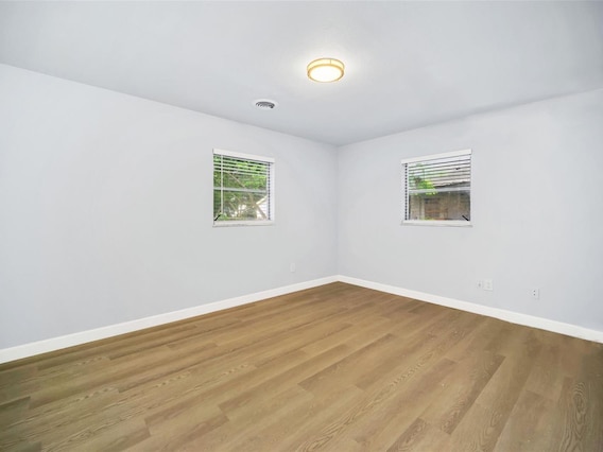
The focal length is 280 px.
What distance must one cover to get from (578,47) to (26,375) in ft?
16.2

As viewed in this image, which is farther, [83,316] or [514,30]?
[83,316]

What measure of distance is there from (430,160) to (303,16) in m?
2.95

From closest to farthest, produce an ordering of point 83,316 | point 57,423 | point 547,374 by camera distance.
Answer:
point 57,423 → point 547,374 → point 83,316

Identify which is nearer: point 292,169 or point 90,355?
point 90,355

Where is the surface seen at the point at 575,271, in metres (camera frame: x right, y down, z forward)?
(2.85, 0.47, 2.90)

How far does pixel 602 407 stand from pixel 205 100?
13.7 feet

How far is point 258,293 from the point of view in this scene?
4182 mm

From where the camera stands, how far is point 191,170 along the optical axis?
3.52 m

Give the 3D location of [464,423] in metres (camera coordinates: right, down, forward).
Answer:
(0.97, 1.17, 1.66)

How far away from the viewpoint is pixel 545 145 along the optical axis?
3.07 m

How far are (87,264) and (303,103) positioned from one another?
9.23 feet

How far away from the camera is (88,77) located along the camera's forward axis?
267 centimetres

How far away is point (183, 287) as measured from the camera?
345cm

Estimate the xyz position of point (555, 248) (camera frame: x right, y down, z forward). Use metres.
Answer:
(2.75, 0.25, 3.02)

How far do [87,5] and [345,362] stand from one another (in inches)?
122

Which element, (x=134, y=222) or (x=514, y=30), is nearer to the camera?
(x=514, y=30)

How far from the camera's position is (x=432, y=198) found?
13.4ft

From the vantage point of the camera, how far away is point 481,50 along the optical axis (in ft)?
7.14

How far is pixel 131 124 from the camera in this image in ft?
10.1

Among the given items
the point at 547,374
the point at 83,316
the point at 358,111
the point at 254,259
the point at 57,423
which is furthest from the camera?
the point at 254,259

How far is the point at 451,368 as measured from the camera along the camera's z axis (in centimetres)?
227

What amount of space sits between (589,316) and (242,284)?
12.9 feet
